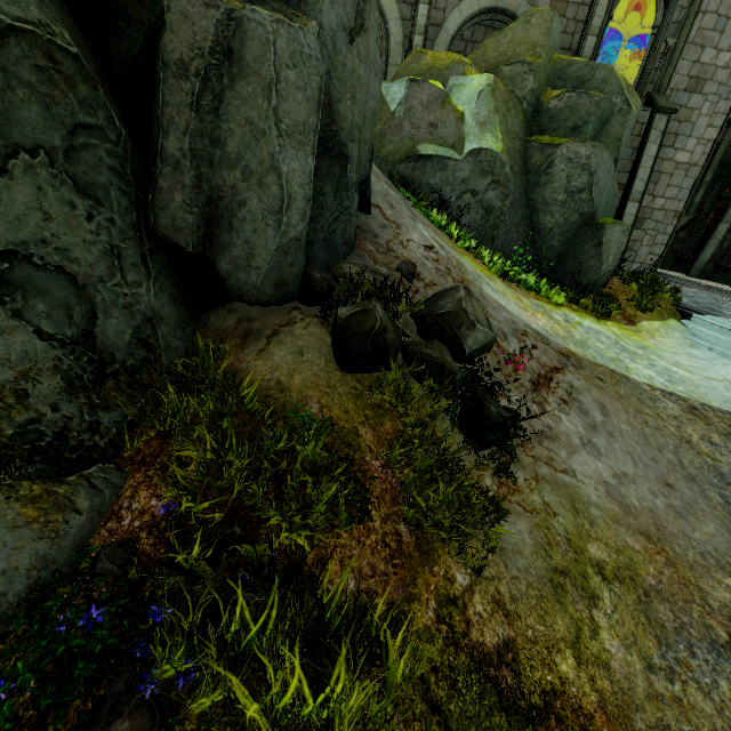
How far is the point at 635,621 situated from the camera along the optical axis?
3277mm

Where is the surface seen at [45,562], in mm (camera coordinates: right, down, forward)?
(-1971, 1212, 2248)

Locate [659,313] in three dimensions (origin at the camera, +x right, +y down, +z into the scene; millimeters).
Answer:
(8738, -1544, 10859)

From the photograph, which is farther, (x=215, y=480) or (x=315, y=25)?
(x=315, y=25)

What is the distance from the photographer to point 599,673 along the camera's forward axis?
2.90m

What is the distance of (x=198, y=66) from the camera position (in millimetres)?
3285

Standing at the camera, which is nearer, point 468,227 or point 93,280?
point 93,280

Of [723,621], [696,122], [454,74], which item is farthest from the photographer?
[696,122]

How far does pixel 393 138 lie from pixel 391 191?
2858 millimetres

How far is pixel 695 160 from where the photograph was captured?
14047 millimetres

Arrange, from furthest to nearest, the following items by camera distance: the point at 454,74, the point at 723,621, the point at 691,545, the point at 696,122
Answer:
the point at 696,122 > the point at 454,74 > the point at 691,545 > the point at 723,621

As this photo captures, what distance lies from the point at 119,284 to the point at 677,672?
19.3ft

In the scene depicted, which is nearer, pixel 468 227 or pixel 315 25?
pixel 315 25

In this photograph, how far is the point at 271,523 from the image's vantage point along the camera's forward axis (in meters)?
2.58

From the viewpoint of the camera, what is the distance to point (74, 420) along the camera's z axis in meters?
2.83

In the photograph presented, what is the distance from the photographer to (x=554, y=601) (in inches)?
125

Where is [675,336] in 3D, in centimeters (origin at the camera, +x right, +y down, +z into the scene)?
(860, -81, 1014)

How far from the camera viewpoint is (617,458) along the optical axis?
4.97m

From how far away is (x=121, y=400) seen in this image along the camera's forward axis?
10.0 feet

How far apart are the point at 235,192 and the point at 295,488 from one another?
2910mm

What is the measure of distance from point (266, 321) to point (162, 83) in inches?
91.7

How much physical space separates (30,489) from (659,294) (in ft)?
48.0

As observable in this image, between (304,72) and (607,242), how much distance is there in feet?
34.3
